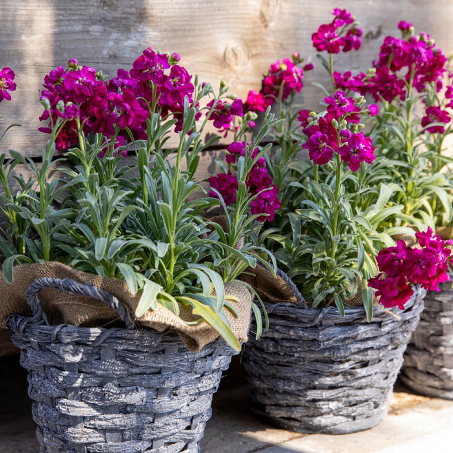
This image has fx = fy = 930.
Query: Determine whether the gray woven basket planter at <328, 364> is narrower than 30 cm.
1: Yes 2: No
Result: 1
